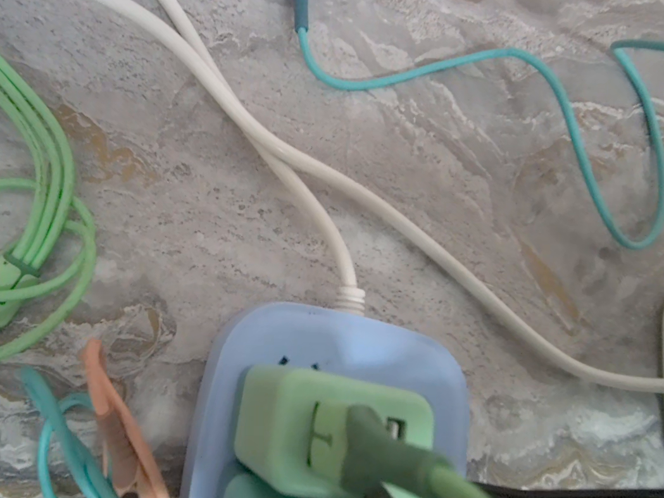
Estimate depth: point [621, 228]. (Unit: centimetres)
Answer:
25.6 cm.
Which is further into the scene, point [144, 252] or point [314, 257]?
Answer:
Point [314, 257].
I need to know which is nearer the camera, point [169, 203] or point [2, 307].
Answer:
Point [2, 307].
